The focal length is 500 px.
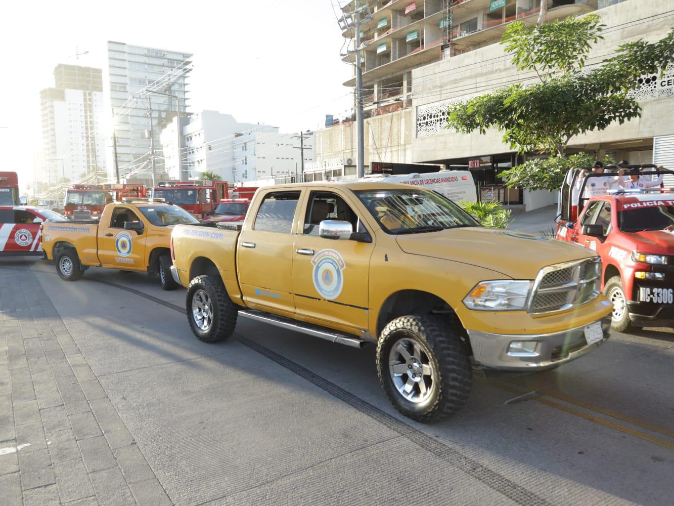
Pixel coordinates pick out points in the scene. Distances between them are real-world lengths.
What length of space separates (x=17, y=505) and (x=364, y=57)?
59.1 metres

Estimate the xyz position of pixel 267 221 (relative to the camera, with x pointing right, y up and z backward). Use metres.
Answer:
(-0.79, 0.36, -5.66)

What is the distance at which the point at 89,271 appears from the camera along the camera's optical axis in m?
13.5

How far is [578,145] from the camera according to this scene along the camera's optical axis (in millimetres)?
24308

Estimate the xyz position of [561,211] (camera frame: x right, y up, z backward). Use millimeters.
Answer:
(4280, 797, -9785)

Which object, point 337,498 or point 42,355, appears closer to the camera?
point 337,498

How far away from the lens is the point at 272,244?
17.8ft

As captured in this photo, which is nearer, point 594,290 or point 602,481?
point 602,481

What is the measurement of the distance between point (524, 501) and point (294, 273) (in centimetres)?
289

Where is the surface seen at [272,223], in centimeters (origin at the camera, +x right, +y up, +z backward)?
(-73, 33, -558)

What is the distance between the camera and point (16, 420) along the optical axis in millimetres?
4118

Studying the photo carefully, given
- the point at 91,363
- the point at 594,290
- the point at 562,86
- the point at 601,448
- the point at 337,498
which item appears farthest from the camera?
the point at 562,86

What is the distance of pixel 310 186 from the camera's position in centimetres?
535

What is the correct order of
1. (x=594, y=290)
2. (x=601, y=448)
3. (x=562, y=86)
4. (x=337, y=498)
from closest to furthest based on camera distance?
(x=337, y=498), (x=601, y=448), (x=594, y=290), (x=562, y=86)

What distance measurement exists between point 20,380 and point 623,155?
1109 inches

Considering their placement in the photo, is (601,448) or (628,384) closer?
(601,448)

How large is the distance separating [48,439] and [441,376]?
3045mm

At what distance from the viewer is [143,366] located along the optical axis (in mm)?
5495

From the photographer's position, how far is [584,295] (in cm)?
422

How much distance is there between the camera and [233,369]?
5382 millimetres

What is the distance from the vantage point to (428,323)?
155 inches

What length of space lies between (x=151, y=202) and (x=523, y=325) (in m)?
9.87

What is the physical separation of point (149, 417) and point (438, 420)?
2391 mm
